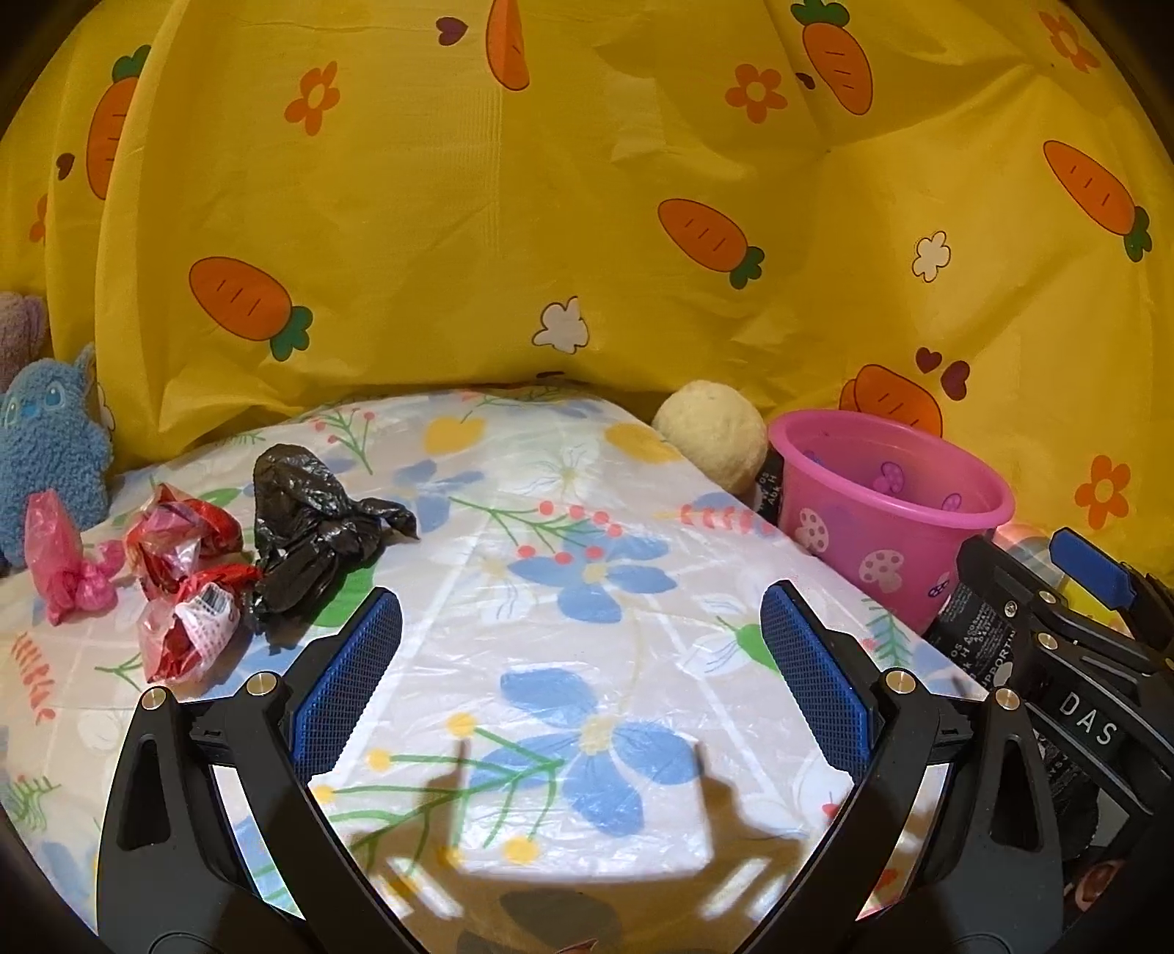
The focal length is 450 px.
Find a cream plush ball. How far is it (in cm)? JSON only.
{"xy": [709, 441], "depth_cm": 47.4}
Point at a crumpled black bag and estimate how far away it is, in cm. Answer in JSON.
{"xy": [312, 529], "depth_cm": 24.8}
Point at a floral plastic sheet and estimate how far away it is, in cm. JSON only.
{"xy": [588, 514], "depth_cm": 33.5}
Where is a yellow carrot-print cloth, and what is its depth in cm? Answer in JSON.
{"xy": [588, 221], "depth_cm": 42.7}
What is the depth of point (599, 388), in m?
0.546
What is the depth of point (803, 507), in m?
0.318
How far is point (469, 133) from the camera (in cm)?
29.3
